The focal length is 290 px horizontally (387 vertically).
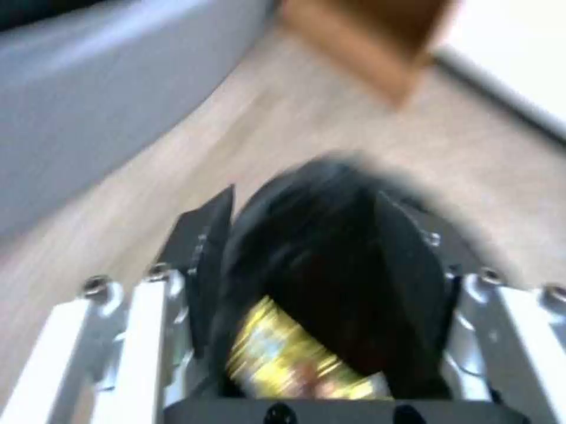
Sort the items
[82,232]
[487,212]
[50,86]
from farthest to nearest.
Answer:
[487,212] > [82,232] > [50,86]

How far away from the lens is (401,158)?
68.3 centimetres

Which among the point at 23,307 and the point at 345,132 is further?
the point at 345,132

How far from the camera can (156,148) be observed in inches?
22.23

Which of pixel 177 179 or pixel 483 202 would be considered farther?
pixel 483 202

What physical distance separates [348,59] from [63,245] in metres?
0.63

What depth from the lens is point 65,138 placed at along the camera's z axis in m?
0.41

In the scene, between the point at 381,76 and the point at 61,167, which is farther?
the point at 381,76

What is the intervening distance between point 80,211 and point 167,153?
0.545 ft

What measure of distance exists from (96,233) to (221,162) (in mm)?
237

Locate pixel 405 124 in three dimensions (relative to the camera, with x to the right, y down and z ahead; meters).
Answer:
(0.305, -0.160, 0.705)

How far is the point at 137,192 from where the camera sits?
1.692ft

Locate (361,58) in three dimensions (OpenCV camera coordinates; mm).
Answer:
(186, -268, 669)

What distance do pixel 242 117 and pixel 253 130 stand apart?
36 mm

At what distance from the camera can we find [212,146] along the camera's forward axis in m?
0.59

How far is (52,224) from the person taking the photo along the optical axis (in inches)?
17.66

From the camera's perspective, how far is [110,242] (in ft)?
1.53

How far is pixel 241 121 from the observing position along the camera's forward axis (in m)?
0.64

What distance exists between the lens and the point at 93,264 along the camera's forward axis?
0.44m

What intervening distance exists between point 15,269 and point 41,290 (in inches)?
1.77

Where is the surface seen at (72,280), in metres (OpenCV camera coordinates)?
(-0.313, 0.077, 0.424)

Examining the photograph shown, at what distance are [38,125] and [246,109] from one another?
0.38 meters

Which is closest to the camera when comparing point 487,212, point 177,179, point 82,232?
point 82,232
